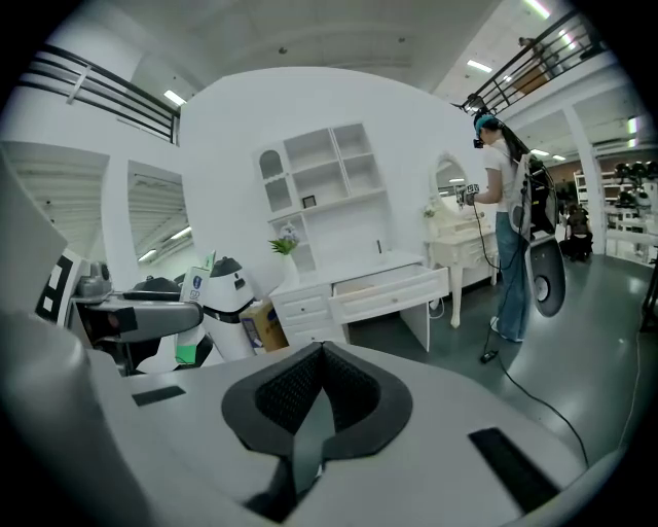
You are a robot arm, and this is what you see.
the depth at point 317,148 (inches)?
about 49.0 inches

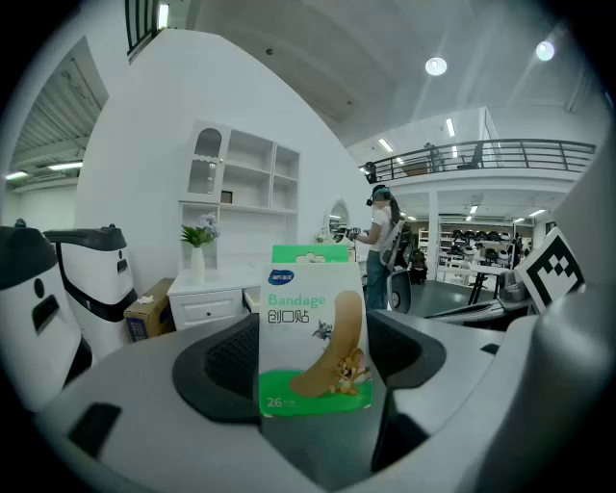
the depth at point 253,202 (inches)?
about 51.6 inches

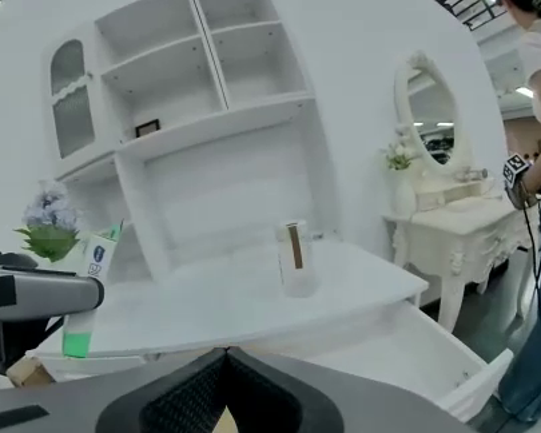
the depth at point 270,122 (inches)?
about 31.8 inches

